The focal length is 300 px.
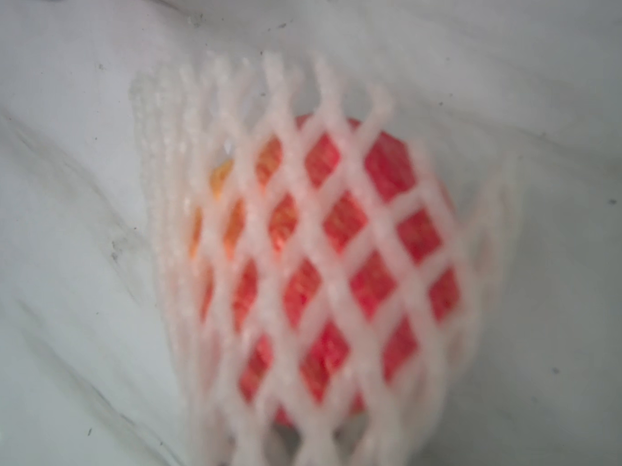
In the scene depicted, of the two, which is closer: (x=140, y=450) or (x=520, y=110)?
(x=520, y=110)

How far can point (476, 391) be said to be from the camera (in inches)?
3.73

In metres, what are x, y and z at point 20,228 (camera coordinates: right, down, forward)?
(-0.138, -0.002, 0.135)

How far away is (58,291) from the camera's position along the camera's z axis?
128 mm

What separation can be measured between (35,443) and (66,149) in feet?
0.392

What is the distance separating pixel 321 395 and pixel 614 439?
78 mm

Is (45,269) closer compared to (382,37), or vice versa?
(382,37)

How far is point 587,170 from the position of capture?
89mm

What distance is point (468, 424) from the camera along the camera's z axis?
3.75 inches

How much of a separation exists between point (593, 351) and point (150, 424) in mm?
144

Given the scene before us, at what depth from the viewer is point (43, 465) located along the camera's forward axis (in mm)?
126

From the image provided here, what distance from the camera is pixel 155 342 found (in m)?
0.117

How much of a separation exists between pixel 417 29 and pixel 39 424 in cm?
20.8

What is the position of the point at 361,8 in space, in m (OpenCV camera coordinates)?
(0.017, -0.073, 0.102)

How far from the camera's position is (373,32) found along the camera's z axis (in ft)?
0.331

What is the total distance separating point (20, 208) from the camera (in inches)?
5.31
